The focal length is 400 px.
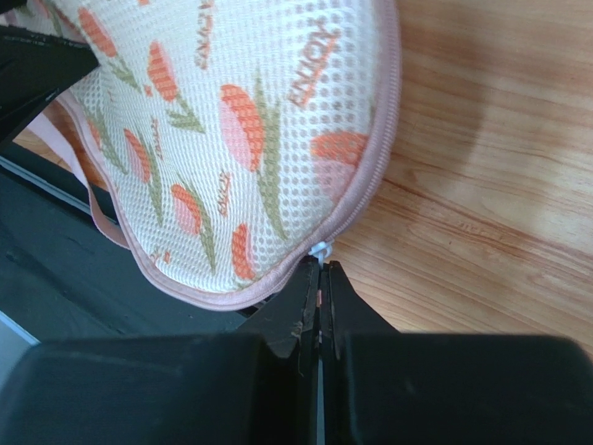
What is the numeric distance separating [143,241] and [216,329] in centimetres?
6.4

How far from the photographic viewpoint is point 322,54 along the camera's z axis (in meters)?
0.123

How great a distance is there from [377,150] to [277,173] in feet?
0.122

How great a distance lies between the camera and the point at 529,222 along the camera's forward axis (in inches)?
5.57

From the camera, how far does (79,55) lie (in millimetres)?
203

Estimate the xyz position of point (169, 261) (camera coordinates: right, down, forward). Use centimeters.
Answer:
(-6.5, 2.0, 20.9)

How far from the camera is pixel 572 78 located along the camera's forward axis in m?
0.127

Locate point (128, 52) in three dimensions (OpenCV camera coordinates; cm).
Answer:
(-7.7, -7.8, 18.8)

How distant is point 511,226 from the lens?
145 mm

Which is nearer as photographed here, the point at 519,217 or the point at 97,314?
the point at 519,217

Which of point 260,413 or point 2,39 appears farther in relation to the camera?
point 2,39

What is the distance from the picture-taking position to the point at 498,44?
0.447ft

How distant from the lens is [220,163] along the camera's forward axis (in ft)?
0.552

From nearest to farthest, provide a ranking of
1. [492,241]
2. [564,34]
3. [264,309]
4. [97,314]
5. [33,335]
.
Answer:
[264,309], [564,34], [492,241], [97,314], [33,335]

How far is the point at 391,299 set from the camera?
17.6cm

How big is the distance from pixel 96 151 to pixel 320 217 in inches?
6.33

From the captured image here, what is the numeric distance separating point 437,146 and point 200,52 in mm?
100
